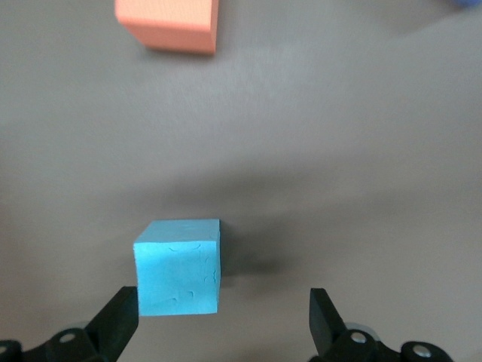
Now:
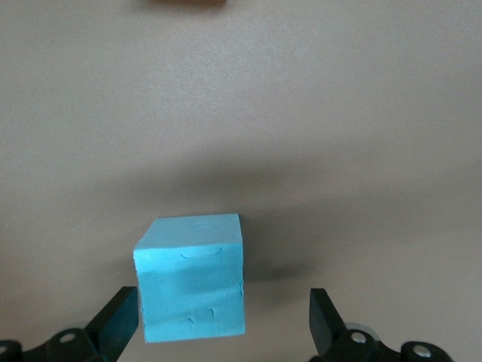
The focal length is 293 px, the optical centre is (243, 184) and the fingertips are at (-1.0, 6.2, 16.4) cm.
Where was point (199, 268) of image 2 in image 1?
[183, 259]
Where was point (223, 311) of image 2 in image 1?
[200, 294]
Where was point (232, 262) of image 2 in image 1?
[208, 255]
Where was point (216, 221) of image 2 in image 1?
[200, 224]
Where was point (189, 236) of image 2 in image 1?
[177, 234]
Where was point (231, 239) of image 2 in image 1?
[209, 238]
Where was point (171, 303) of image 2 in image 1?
[160, 286]
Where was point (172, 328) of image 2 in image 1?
[161, 305]
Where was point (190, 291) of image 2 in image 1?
[176, 277]
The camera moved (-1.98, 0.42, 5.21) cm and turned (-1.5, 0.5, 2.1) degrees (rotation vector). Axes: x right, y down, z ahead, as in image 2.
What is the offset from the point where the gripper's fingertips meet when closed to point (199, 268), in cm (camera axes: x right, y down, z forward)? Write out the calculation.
Same point in image 1: (183, 259)
Lens distortion: small
Corrected for the turn = (183, 259) rotated by (1.5, -0.5, -2.1) degrees = (183, 253)
Parallax in x = 183 - 199 = -16 px
Pixels from centre = 183 - 243 = -60 px
Depth = (focal length * move right - pixels from centre * move ahead) / parallax = (293 * (-1.98) - (-60) * 5.21) / (-16) = (-580.14 - (-312.6)) / (-16) = -267.54 / (-16) = 16.7 cm
Right of the camera = (x - centre x) * depth / focal length = (199 - 243) * 16.7 / 293 = -2.5 cm
Down from the camera = (y - centre y) * depth / focal length = (268 - 184) * 16.7 / 293 = 4.8 cm
Offset = (right, down, depth) - fingertips = (-2.5, 4.8, 16.7) - (-1.0, 6.2, 16.4) = (-1.5, -1.4, 0.3) cm
Would the fingertips close on that exact spot? maybe
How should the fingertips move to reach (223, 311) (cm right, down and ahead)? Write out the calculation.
Same point in image 1: (200, 294)
Lens distortion: small
Corrected for the turn = (200, 294) rotated by (1.5, -0.5, -2.1) degrees = (202, 287)
Parallax in y = 287 - 311 = -24 px
Pixels from centre = 287 - 184 = 103 px
Depth = (focal length * move down - pixels from centre * move ahead) / parallax = (293 * 0.42 - 103 * 5.21) / (-24) = (123.06 - 536.63) / (-24) = -413.57 / (-24) = 17.2 cm
Right of the camera = (x - centre x) * depth / focal length = (223 - 243) * 17.2 / 293 = -1.2 cm
Down from the camera = (y - centre y) * depth / focal length = (311 - 184) * 17.2 / 293 = 7.5 cm
Offset = (right, down, depth) - fingertips = (-1.2, 7.5, 17.2) - (-1.0, 6.2, 16.4) = (-0.2, 1.3, 0.8) cm
Would the fingertips close on that exact spot? maybe
